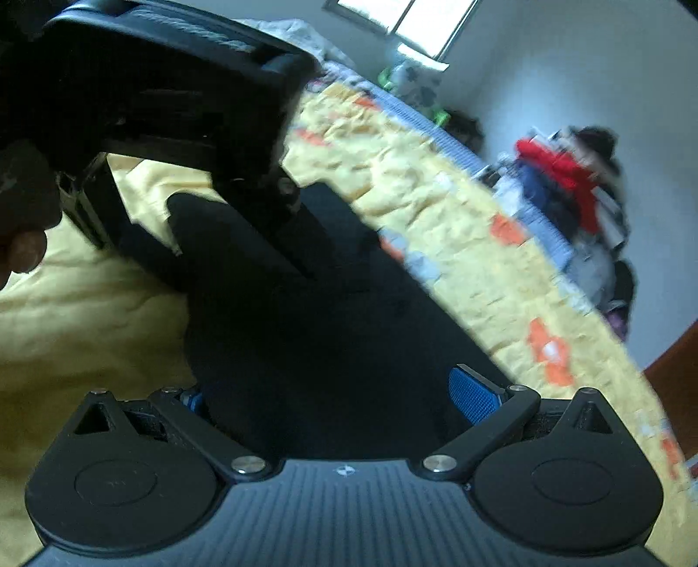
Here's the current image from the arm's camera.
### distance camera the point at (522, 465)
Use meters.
About 0.051 meters.

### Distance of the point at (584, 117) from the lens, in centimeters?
About 166.8 centimeters.

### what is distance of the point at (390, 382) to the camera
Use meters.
About 0.178 meters.

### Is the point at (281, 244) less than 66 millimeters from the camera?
No.

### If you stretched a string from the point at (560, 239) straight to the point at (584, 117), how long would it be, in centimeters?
About 177.5 centimeters.

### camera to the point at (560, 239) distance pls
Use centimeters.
About 85.8 centimeters.

